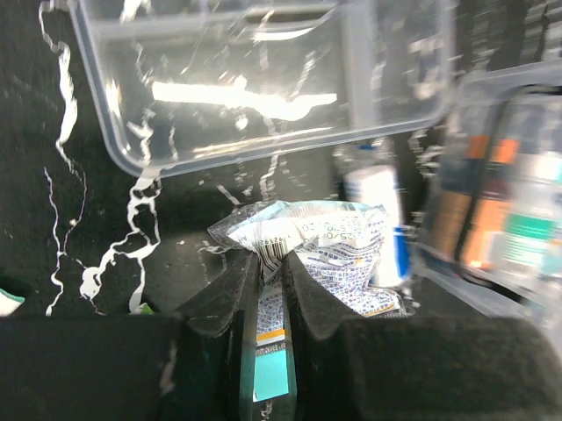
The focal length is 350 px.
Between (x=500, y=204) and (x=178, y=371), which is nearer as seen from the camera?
(x=178, y=371)

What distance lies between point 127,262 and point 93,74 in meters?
0.106

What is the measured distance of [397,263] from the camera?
229 millimetres

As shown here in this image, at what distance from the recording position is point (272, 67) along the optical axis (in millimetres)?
203

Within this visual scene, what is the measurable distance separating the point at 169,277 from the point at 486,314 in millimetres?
194

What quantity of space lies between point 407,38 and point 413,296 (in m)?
0.195

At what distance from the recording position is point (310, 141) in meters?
0.221

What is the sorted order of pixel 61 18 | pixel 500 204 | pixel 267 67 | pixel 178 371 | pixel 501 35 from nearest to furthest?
pixel 178 371 → pixel 61 18 → pixel 267 67 → pixel 500 204 → pixel 501 35

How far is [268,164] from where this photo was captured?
0.217 meters

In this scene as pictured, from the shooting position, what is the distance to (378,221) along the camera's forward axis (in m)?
0.132

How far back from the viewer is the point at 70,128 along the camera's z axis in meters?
0.180

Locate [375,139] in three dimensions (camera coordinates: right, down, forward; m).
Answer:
(0.065, -0.047, 0.221)

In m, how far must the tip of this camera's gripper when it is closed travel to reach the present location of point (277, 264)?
0.014

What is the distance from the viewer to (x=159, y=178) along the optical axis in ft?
0.655

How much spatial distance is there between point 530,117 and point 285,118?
0.155m

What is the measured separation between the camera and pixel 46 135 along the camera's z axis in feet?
0.583

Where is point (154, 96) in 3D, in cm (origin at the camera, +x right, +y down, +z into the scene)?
(-6.6, -6.4, 18.9)

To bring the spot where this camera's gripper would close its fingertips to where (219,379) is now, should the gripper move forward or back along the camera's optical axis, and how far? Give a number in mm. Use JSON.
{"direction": "back", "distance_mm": 94}

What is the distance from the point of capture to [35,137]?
6.94 inches

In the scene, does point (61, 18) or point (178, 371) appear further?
point (61, 18)

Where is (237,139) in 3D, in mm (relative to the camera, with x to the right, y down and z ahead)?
(-22, -44, 207)

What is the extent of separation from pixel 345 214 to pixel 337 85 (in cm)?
12.1

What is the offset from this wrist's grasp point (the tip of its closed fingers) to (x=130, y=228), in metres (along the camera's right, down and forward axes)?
(-0.083, -0.010, 0.053)

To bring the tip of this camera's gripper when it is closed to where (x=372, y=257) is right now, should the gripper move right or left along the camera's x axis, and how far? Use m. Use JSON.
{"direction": "right", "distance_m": 0.042}

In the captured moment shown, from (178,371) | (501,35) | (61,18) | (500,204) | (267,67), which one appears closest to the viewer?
(178,371)

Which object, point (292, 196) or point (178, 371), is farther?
point (292, 196)

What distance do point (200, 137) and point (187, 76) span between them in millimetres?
34
